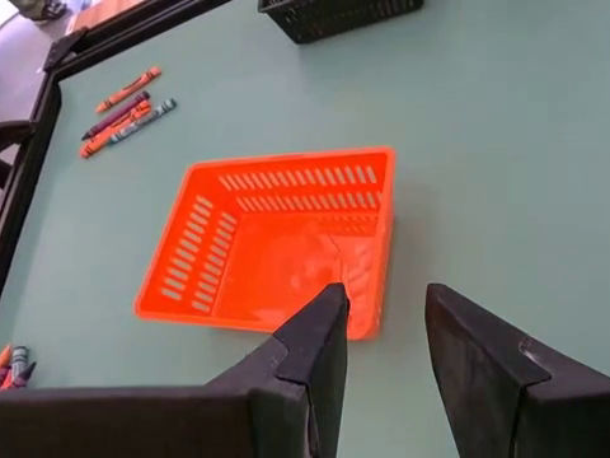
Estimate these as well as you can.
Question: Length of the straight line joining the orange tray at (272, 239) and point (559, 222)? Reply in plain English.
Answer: Looks like 193 millimeters.

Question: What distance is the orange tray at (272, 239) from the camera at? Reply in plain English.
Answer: That's 312 millimeters.

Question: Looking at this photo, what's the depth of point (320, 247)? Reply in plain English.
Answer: Roughly 289 millimeters.

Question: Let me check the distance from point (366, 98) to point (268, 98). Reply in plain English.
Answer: Around 105 millimeters, point to point.

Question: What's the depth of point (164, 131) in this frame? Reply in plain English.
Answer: 451 millimeters, roughly.

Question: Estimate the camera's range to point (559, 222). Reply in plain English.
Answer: Somewhere near 227 millimeters.

